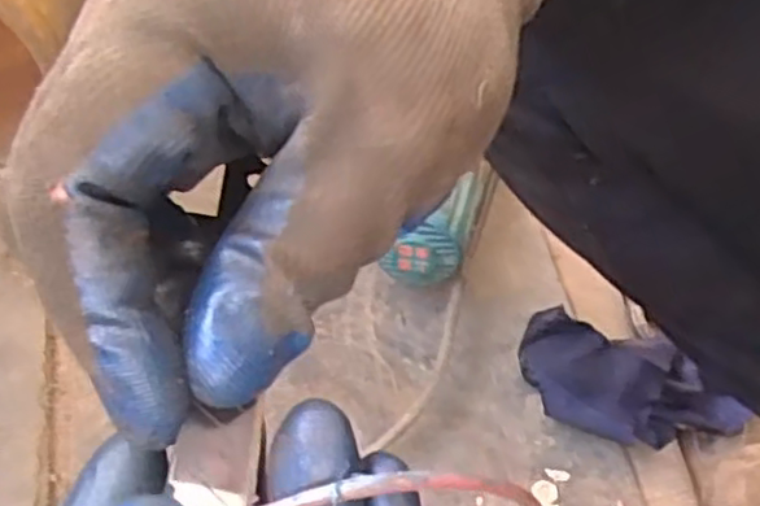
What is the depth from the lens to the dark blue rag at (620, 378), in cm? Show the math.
Opposite edges: (519, 351), (750, 419)
True size parallel to the image plane ≈ 17.9 cm
Apparent size = sqrt((750 - 519)^2 + (419 - 351)^2) = 241 px
Focal length ≈ 840 px
Distance from the camera = focal length * true size / apparent size = 840 * 17.9 / 241 = 62.4 cm
